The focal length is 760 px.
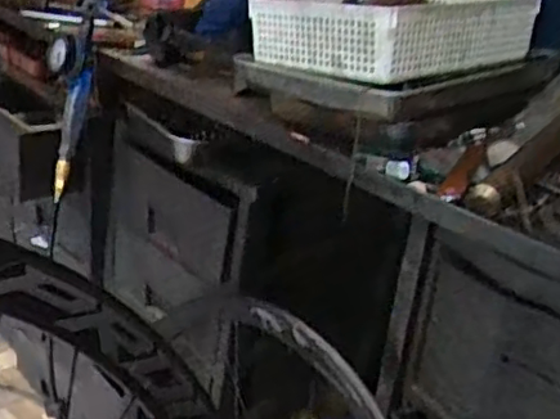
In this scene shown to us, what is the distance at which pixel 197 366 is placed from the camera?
1227 millimetres

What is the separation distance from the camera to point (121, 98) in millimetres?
1254

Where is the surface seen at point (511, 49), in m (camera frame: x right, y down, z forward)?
(0.313, -0.217, 1.059)

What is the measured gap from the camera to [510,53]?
1.051m

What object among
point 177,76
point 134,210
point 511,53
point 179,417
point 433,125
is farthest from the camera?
point 134,210

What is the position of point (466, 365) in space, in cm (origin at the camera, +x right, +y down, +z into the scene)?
(20.7, 17.4, 85.2)

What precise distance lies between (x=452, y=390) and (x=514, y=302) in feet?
0.494

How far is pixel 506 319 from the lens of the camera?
0.793 metres

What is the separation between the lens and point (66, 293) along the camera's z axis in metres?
0.416

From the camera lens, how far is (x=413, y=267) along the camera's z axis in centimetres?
87.0

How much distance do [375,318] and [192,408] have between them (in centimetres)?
47.8

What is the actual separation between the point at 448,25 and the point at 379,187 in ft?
0.743

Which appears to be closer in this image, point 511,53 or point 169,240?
point 511,53

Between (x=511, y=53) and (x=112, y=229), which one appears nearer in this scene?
(x=511, y=53)

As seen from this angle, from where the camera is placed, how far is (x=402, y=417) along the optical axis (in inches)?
35.62

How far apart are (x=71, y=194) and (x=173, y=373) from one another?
95.6 cm

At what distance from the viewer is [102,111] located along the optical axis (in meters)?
1.282

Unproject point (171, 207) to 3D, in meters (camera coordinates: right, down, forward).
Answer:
(-0.174, -0.003, 1.210)

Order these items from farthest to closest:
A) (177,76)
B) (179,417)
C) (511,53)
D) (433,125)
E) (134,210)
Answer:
1. (134,210)
2. (177,76)
3. (511,53)
4. (433,125)
5. (179,417)

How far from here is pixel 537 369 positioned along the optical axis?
77.4cm

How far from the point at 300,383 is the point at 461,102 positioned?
0.624 meters

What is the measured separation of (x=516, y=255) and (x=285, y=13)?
1.366 ft
